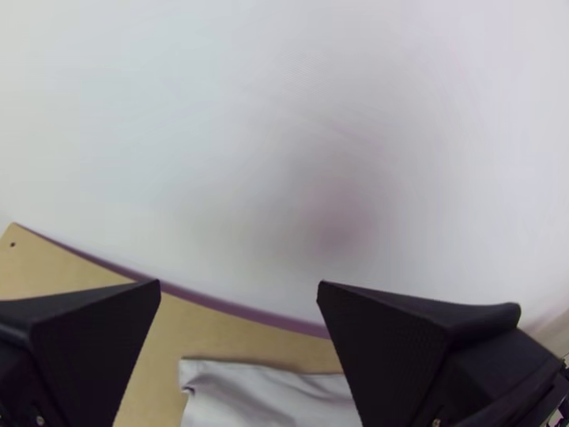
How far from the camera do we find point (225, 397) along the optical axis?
0.233 m

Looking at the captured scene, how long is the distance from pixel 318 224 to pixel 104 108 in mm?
190

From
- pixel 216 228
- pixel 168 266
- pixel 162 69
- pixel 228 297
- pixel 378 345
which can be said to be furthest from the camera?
pixel 228 297

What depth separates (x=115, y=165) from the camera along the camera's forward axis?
18.2cm

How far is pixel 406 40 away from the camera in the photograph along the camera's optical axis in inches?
5.76

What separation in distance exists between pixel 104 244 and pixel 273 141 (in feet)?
0.685

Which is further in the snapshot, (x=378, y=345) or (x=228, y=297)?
(x=228, y=297)

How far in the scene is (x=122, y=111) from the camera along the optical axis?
0.155 metres

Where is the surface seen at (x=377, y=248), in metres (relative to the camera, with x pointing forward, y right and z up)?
(0.247, 0.089, -0.032)

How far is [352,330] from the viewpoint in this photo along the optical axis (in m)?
0.084

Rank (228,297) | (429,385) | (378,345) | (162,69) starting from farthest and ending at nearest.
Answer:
(228,297) → (162,69) → (378,345) → (429,385)

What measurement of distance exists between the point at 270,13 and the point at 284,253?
0.195 meters

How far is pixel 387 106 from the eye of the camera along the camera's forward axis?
162 mm

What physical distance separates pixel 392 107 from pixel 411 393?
0.164 m

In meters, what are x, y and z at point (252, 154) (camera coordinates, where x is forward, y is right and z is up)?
(0.183, -0.021, 0.040)

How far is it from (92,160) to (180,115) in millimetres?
91

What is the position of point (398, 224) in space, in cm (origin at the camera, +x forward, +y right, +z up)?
(22.7, 10.2, -0.9)

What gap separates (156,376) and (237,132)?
239mm

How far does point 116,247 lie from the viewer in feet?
0.800

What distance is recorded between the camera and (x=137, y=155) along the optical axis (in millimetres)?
179

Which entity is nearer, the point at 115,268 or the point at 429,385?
the point at 429,385

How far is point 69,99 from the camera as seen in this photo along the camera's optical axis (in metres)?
0.143

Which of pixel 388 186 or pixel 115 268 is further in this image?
pixel 115 268
